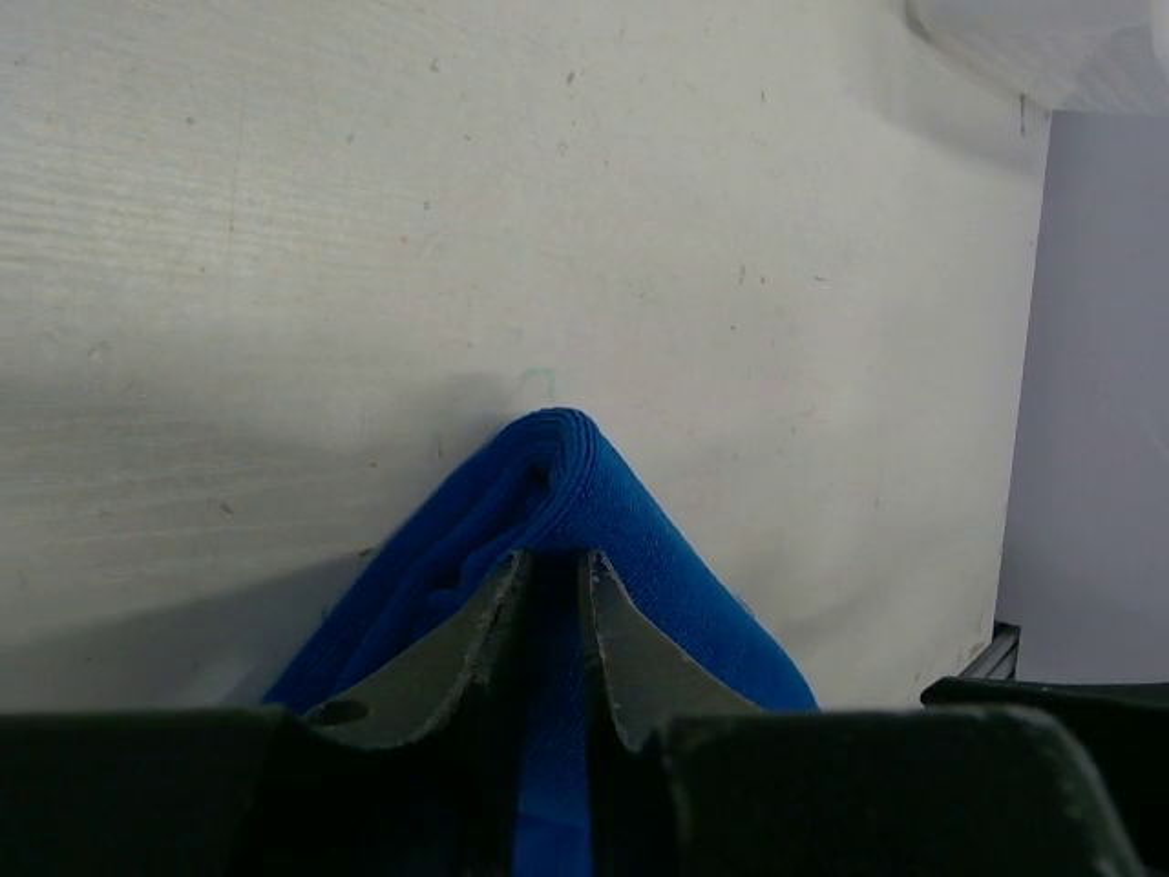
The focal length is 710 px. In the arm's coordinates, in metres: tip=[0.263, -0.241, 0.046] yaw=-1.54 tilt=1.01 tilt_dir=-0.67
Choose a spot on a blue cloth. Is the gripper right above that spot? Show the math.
Blue cloth: pixel (550, 485)
Where the gripper would land: (533, 554)
Error right in the picture ≈ 0.011 m
Error up in the picture ≈ 0.013 m
Picture right, in the arm's axes = (cos(yaw), sin(yaw)) = (cos(-1.54), sin(-1.54)) = (0.031, -1.000)
Picture up, in the arm's axes = (-sin(yaw), cos(yaw)) = (1.000, 0.031)
Move = error right × picture right + error up × picture up = 0.011 × (0.031, -1.000) + 0.013 × (1.000, 0.031) = (0.013, -0.011) m
New position = tip + move = (0.263, -0.241) + (0.013, -0.011) = (0.276, -0.252) m
Length of the move = √(0.013² + (-0.011)²) = 0.017 m
Lined up (within 0.02 m)? 0.017 < 0.02, so yes
